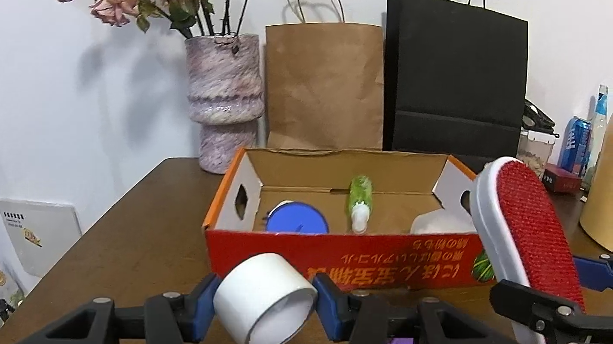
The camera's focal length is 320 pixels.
Operator: I'm wondering how far the blue lid near (296, 217) is from the vase near (225, 95).
Robot: 24.8cm.
Operator: Between the red cardboard box near (337, 259) and the vase near (225, 95), which is nearer the lens?
Robot: The red cardboard box.
Operator: open gripper how much for the white tape roll near (264, 301)?
Robot: 3.9cm.
Operator: which is deeper the white tape roll near (264, 301) or the wooden table near (132, 241)
Robot: The wooden table.
Operator: How far is the black bag near (456, 78) from where the picture was taken?
Robot: 42.4cm.
Operator: how far away is the brown paper bag near (323, 87) from the camera in this shot
Robot: 50.9cm.
